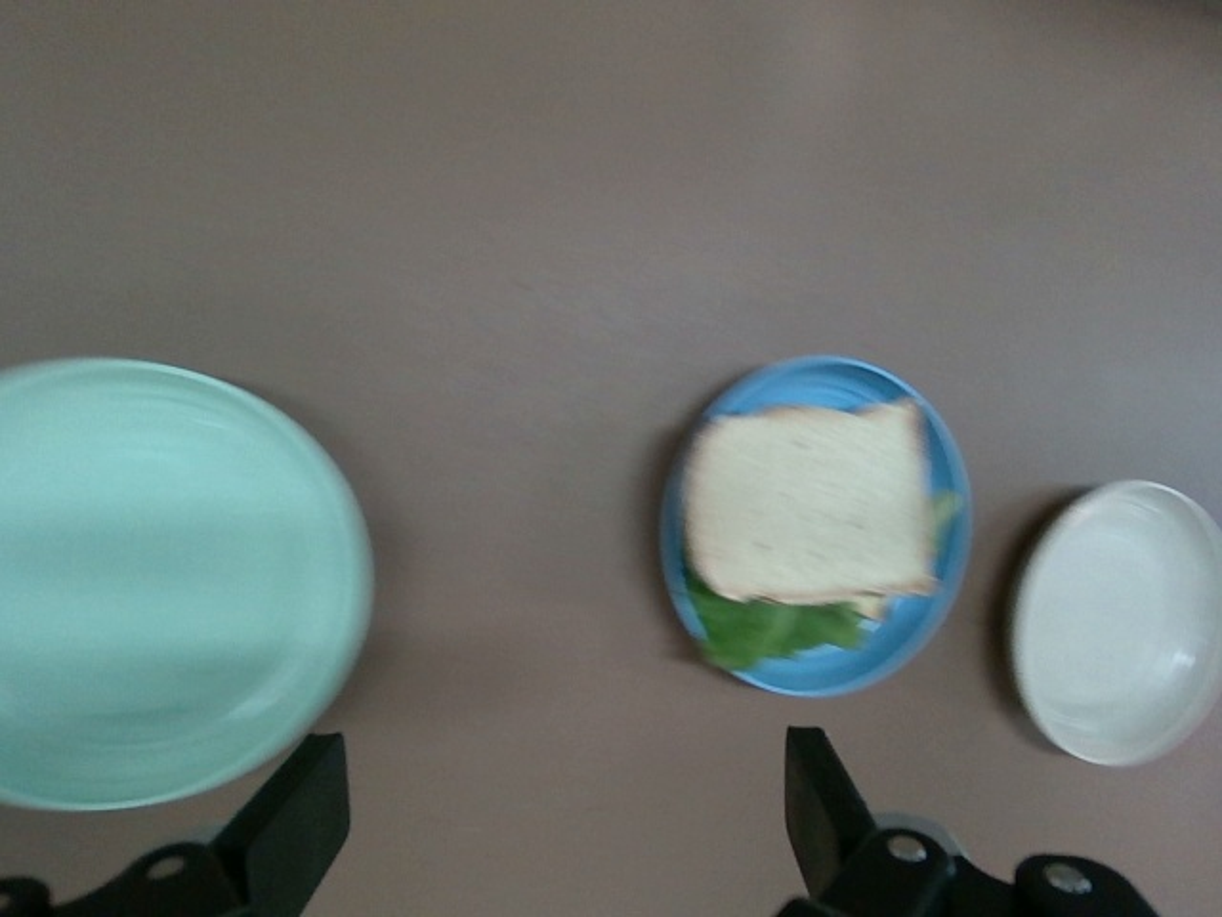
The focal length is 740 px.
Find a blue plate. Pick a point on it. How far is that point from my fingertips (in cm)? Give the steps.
Where the fingertips would meet: at (570, 746), depth ≈ 16.4 cm
Blue plate: at (188, 572), depth ≈ 34.9 cm
Ahead = object depth − fingertip depth = 34.9 − 16.4 = 18.5 cm
Right of the fingertips ≈ -19.3 cm
Down from the fingertips ≈ -1.2 cm
Distance = √(ahead² + right² + down²) = √(18.5² + (-19.3)² + (-1.2)²) = 26.8 cm
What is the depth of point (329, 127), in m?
0.363
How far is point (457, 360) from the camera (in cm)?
38.8
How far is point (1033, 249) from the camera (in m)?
0.502
